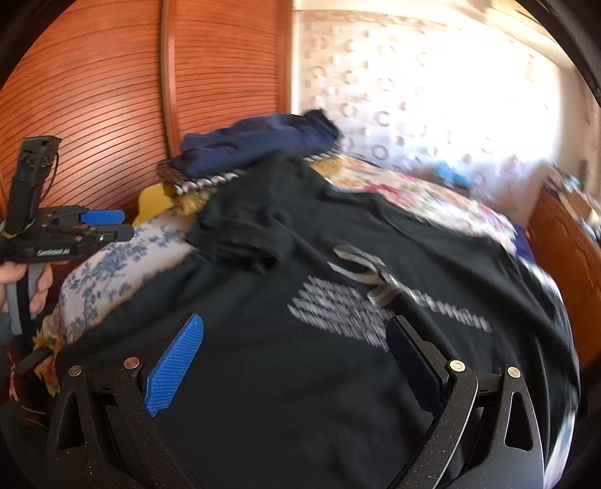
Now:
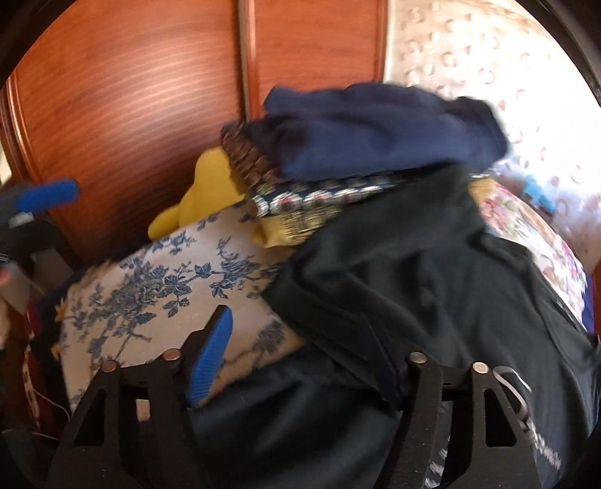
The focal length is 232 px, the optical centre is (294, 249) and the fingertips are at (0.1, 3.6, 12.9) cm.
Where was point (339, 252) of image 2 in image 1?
[220, 209]
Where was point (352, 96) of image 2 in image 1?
[228, 131]
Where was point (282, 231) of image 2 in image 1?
[191, 204]
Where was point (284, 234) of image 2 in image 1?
[193, 205]
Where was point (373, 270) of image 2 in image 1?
[241, 215]
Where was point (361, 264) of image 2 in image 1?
[235, 213]
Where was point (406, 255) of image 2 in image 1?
[260, 206]
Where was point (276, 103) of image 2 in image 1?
[186, 144]
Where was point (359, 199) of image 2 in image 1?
[226, 181]
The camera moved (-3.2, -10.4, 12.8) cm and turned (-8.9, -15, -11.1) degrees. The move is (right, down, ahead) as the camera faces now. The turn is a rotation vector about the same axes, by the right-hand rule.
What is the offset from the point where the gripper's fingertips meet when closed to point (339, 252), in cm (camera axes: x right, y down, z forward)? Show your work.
In image 1: (220, 209)
Lens distortion: small
Corrected for the turn = (220, 209) rotated by (8.9, 15, 11.1) degrees = (294, 165)
Shift in y = 165 − 252 = -87 px
Pixels from centre = 165 − 249 = -84 px
Depth = (focal length × move down − pixels from centre × move ahead) / shift = (232 × (-10.4) − (-84) × 12.8) / (-87) = (-2412.8 − (-1075.2)) / (-87) = -1337.6 / (-87) = 15.4 cm
Right of the camera = (x − centre x) × depth / focal length = (339 − 294) × 15.4 / 232 = 3.0 cm
Down from the camera = (y − centre y) × depth / focal length = (252 − 249) × 15.4 / 232 = 0.2 cm
Offset = (right, down, depth) − fingertips = (3.0, 0.2, 15.4) − (0.1, 3.6, 12.9) = (2.9, -3.4, 2.5) cm
Between the fingers? no
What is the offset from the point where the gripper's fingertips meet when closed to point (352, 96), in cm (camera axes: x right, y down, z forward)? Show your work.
In image 1: (228, 131)
Lens distortion: too large to triangulate
Estimated depth ≈ 16.8 cm
Right of the camera ≈ 5.1 cm
Down from the camera ≈ -13.5 cm
Offset = (right, down, depth) − fingertips = (5.1, -13.5, 16.8) − (0.1, 3.6, 12.9) = (5.0, -17.1, 3.9) cm
Between the fingers? no
